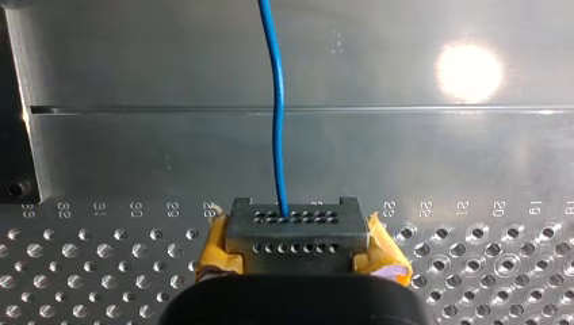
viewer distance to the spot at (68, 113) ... 8.3 inches
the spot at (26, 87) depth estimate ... 8.1 inches
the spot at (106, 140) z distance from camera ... 8.5 inches
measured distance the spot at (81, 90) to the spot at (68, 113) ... 0.6 inches
